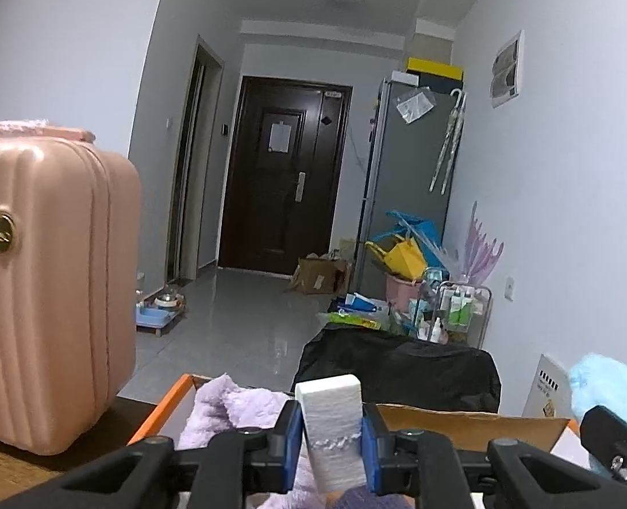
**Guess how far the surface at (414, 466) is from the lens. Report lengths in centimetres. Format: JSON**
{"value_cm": 9}

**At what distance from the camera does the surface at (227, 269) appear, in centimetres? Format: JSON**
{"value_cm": 453}

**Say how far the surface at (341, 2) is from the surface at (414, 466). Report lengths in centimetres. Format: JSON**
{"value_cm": 404}

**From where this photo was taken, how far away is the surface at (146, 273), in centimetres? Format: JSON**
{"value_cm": 290}

